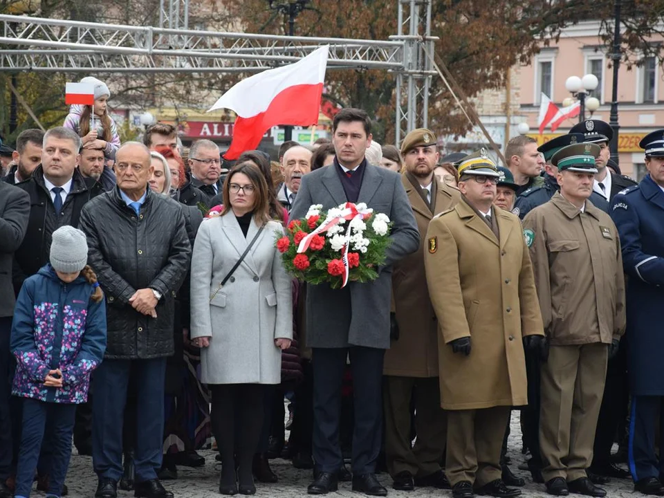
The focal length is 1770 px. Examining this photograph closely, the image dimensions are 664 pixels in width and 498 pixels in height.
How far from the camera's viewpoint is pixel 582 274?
11905mm

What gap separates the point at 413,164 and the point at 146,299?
2660 mm

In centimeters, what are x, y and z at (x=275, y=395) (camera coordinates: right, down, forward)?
(-41, 107, 1289)

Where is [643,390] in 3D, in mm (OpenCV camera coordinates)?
(2138, 971, 12145)

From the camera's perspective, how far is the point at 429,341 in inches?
473

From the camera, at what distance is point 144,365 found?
11.2 meters

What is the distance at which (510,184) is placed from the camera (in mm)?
13668

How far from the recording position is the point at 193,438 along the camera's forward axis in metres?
12.6

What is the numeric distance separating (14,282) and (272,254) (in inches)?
68.4

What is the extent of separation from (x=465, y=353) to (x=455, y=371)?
0.66ft

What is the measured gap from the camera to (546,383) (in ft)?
39.3

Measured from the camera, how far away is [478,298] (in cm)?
1163

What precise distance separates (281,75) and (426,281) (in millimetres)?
6176

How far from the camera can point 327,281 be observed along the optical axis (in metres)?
11.7

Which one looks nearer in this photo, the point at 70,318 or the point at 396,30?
the point at 70,318

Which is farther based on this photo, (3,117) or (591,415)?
(3,117)

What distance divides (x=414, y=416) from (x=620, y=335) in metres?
1.77

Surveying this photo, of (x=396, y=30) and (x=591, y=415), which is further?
(x=396, y=30)

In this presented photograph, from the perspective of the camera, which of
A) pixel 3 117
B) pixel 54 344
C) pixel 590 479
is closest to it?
pixel 54 344

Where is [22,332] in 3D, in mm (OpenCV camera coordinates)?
(-1831, 493, 10494)

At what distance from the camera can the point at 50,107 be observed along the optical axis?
41.9m

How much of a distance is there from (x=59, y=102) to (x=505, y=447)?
1244 inches

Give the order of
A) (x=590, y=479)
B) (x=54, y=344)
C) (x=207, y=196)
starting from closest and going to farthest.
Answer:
(x=54, y=344)
(x=590, y=479)
(x=207, y=196)
